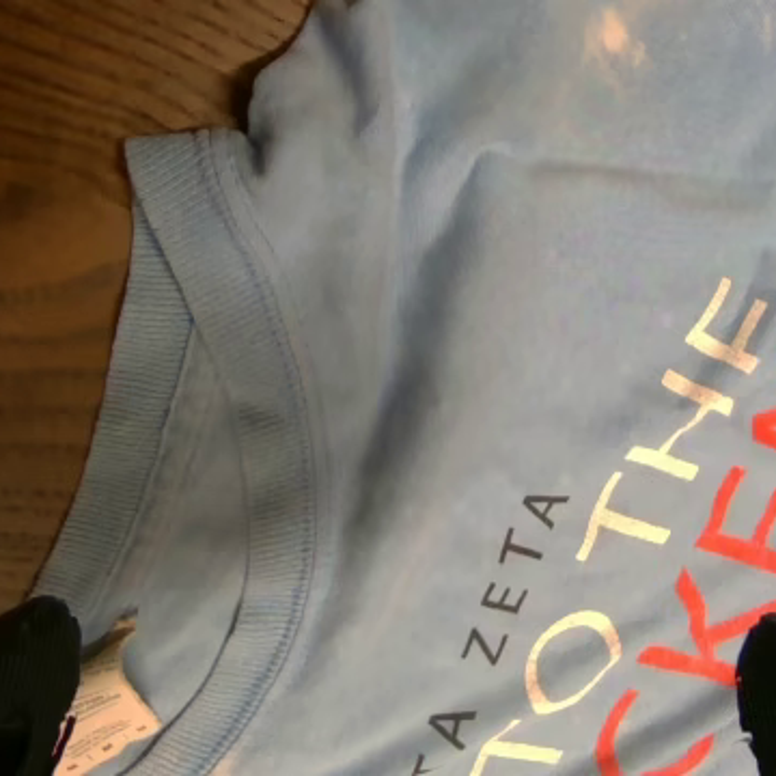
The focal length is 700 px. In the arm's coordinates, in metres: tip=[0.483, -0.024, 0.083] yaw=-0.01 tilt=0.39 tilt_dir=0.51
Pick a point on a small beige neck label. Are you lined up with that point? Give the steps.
Small beige neck label: pixel (117, 721)
Spot straight below the gripper: (293, 436)
Offset right in the image: about -0.047 m
Offset up in the image: about -0.069 m
Image right, in the arm's axes = (cos(yaw), sin(yaw)) = (cos(-0.01), sin(-0.01)) = (1.000, -0.010)
Image up, in the arm's axes = (-sin(yaw), cos(yaw)) = (0.010, 1.000)
Move = offset right * image right + offset up * image up = -0.047 * (1.000, -0.010) + (-0.069) * (0.010, 1.000) = (-0.048, -0.069) m
Target = tip + move = (0.483, -0.024) + (-0.048, -0.069) = (0.435, -0.093) m
Length of the move = sqrt((-0.048)^2 + (-0.069)^2) = 0.084 m
Lined up (within 0.02 m)? 0.084 >= 0.02, so no
